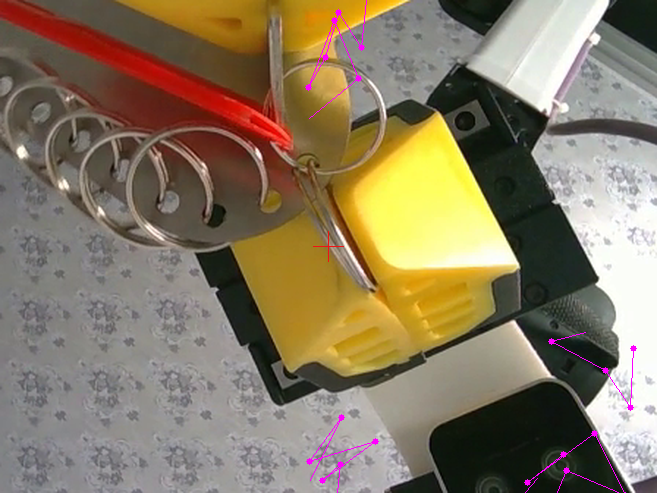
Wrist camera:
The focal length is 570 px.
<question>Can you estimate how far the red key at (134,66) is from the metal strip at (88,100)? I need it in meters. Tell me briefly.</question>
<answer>roughly 0.025 m</answer>
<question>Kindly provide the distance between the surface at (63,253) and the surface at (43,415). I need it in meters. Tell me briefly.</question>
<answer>They're about 0.202 m apart.</answer>
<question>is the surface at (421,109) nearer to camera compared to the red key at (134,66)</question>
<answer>No</answer>
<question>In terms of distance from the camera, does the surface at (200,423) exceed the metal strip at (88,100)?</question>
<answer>Yes</answer>
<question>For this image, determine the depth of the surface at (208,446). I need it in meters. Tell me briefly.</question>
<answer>That's 0.661 m.</answer>
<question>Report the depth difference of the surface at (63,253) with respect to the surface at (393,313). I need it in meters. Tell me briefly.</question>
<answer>0.603 m.</answer>
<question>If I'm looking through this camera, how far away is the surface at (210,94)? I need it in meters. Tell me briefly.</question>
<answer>About 0.085 m.</answer>
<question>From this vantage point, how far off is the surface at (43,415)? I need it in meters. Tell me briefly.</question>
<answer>Looks like 0.656 m.</answer>
